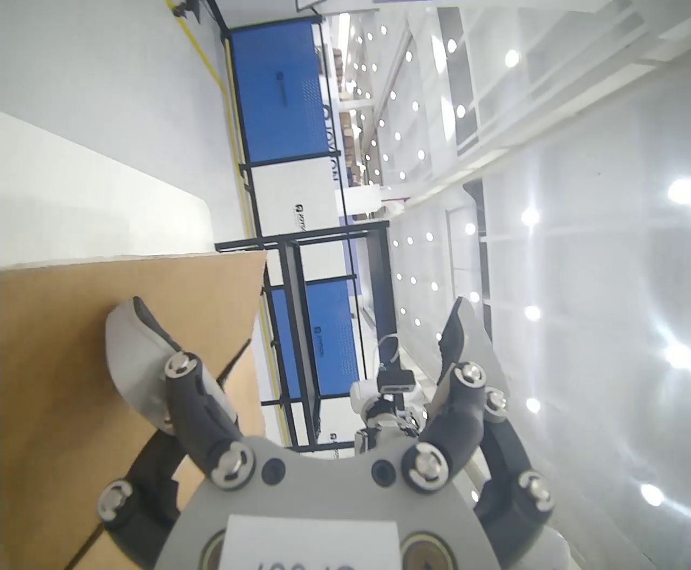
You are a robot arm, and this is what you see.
<question>Depth of the surface at (396, 142) from the viewer?</question>
<answer>5.41 m</answer>
<question>In this picture, how far from the camera is the surface at (556, 221)?</question>
<answer>4.04 m</answer>
<question>Range to the surface at (578, 208)?</question>
<answer>3.72 m</answer>
<question>Find the distance between the surface at (442, 106) and the camera.</question>
<answer>4.34 m</answer>
<question>Give me the range from the camera to the surface at (244, 102).</question>
<answer>2.76 m</answer>
